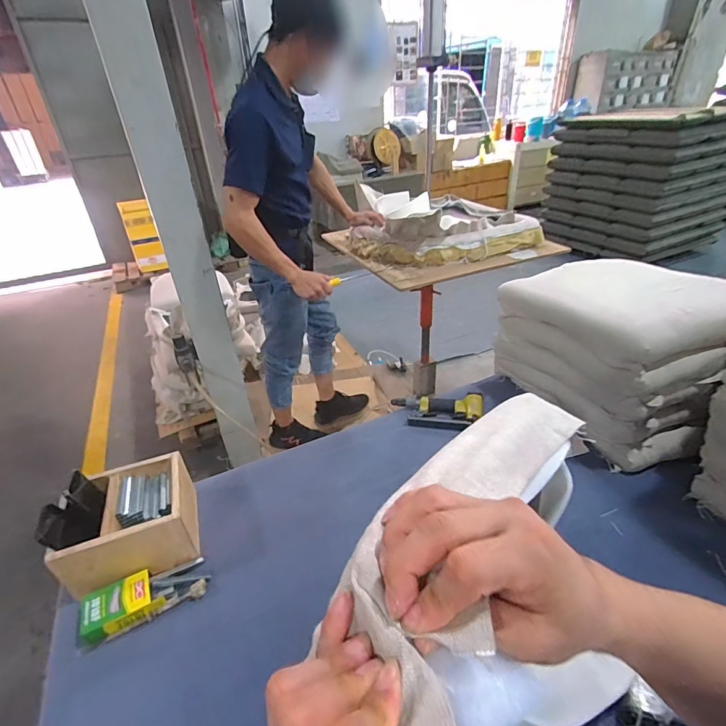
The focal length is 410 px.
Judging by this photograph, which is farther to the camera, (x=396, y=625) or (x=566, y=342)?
(x=566, y=342)

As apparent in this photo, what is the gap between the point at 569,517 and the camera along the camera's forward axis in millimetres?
826

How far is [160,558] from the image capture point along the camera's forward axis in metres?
0.79

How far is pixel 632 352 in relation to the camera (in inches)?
32.20

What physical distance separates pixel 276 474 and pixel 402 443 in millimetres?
325

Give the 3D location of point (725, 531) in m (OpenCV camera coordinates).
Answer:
(0.709, 0.329, 0.807)

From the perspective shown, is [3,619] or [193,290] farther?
[3,619]

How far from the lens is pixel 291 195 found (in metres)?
1.24

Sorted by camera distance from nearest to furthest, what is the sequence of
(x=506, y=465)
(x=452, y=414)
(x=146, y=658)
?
(x=506, y=465) → (x=146, y=658) → (x=452, y=414)

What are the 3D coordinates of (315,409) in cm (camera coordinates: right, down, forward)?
(-22.2, 21.6, 190.9)

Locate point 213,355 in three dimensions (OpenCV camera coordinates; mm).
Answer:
(-505, -26, 1395)

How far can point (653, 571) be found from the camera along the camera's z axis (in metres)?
0.74

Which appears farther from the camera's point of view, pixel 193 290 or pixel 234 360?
pixel 234 360

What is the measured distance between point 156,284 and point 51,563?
210.9cm

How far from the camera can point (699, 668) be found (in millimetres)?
260

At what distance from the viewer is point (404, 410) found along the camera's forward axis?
115.8 centimetres

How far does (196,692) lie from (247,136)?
1173mm

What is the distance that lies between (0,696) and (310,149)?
2000 mm

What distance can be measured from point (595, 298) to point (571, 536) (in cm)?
72.6

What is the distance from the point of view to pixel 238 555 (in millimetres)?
837

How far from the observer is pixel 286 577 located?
2.672 feet

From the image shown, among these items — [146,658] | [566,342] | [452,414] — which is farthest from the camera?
[452,414]

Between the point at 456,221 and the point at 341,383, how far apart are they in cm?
91.8
